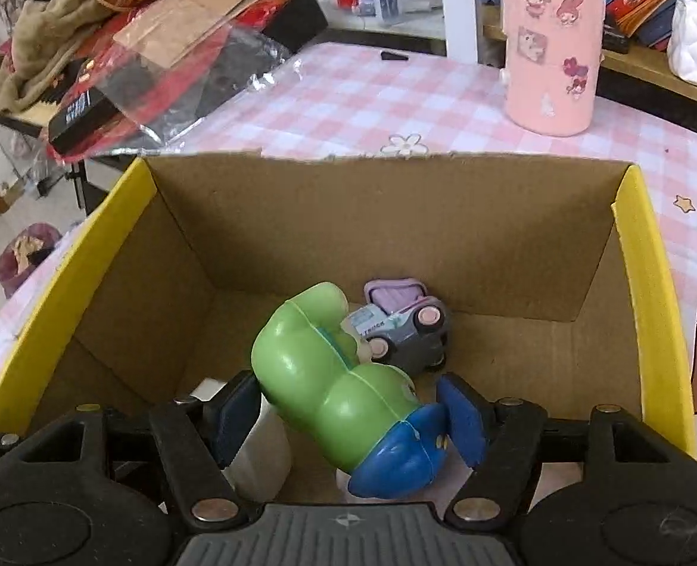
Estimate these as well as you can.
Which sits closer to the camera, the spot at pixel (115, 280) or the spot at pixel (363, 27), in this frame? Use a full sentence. In the depth comparison of the spot at pixel (115, 280) and the spot at pixel (363, 27), the closer one is the spot at pixel (115, 280).
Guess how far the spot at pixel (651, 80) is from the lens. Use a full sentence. From the look of it, the spot at pixel (651, 80) is 34.2 cm from the camera.
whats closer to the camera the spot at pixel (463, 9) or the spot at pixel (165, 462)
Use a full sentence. Depth-wise, of the spot at pixel (463, 9) and the spot at pixel (165, 462), the nearer is the spot at pixel (165, 462).
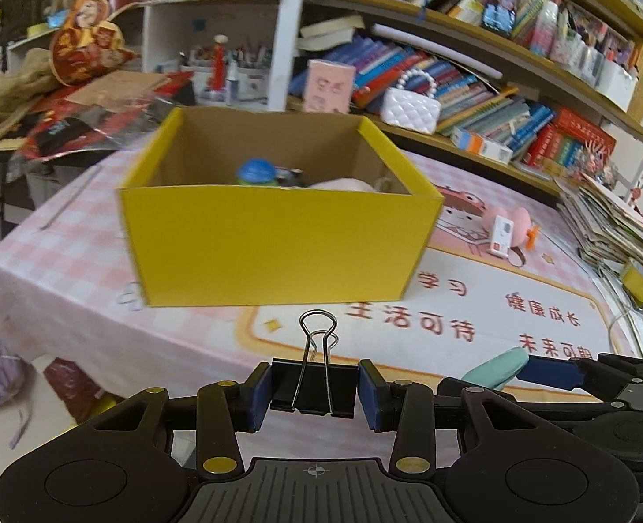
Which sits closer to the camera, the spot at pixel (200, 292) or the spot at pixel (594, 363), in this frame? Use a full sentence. In the depth comparison of the spot at pixel (200, 292) and the spot at pixel (594, 363), the closer one is the spot at pixel (594, 363).
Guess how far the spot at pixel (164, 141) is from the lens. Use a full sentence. From the look of it, the spot at pixel (164, 141) is 27.9 cm from the camera.
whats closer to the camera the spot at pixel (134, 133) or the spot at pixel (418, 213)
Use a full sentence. Depth-wise, of the spot at pixel (134, 133) and the spot at pixel (418, 213), the nearer is the spot at pixel (418, 213).
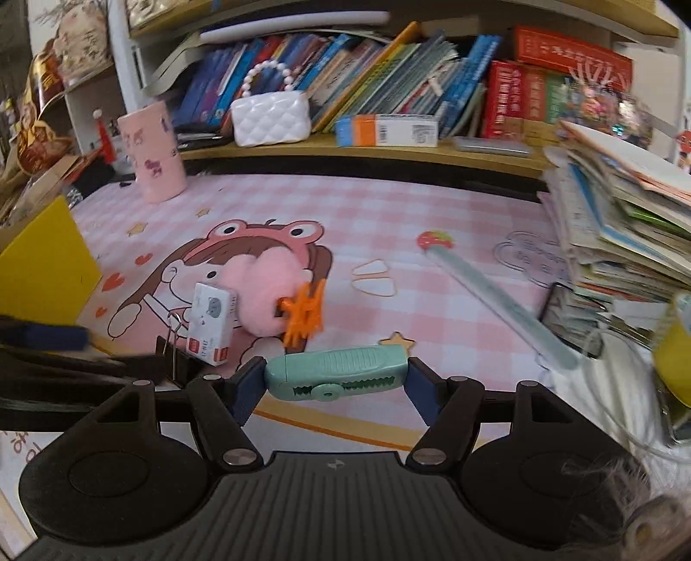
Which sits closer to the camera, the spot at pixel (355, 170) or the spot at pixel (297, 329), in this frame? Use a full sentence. In the depth comparison of the spot at pixel (355, 170) and the spot at pixel (297, 329), the closer one is the spot at pixel (297, 329).
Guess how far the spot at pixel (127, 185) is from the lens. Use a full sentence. From the look of it, the spot at pixel (127, 185) is 58.1 cm from the camera.
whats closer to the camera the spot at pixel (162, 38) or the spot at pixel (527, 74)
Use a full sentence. Depth-wise, of the spot at pixel (162, 38) and the spot at pixel (527, 74), the nearer is the spot at pixel (527, 74).
